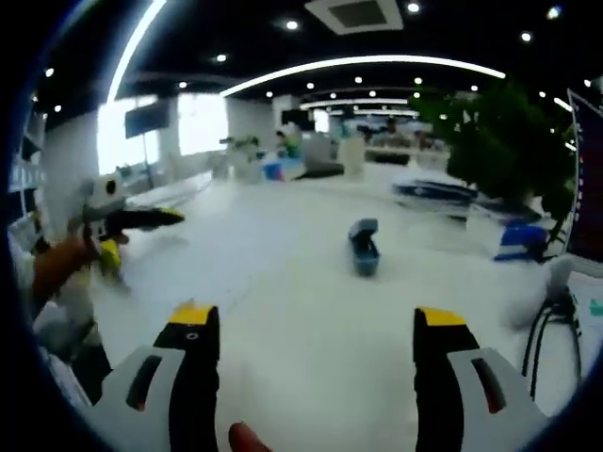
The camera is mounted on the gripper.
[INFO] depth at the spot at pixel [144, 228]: 24 centimetres
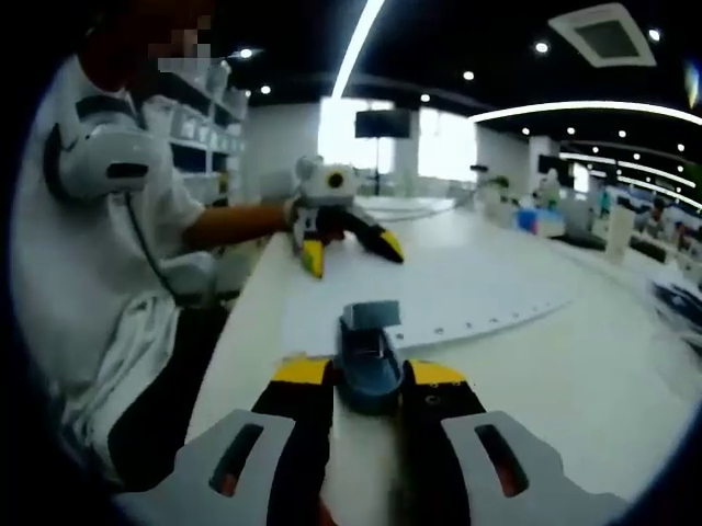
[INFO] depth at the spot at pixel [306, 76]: 305 centimetres
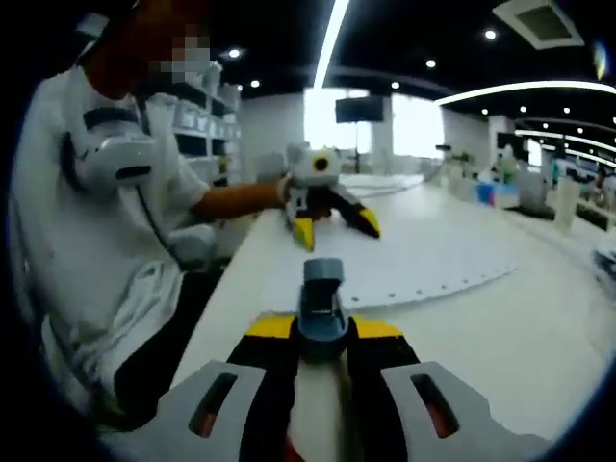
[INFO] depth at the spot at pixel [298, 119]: 418 centimetres
